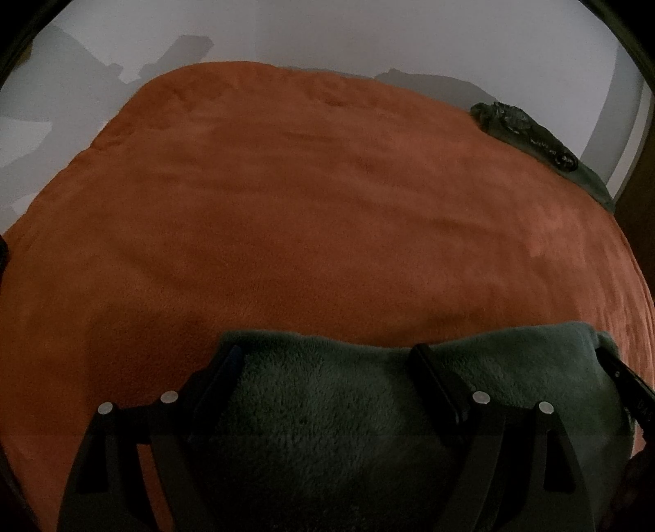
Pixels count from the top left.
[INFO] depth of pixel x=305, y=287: 15.3 centimetres
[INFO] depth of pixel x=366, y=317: 14.5 centimetres
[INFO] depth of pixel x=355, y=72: 70.8 centimetres
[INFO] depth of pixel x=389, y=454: 7.5 centimetres
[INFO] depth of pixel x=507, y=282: 17.4 centimetres
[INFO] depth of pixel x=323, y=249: 17.2 centimetres
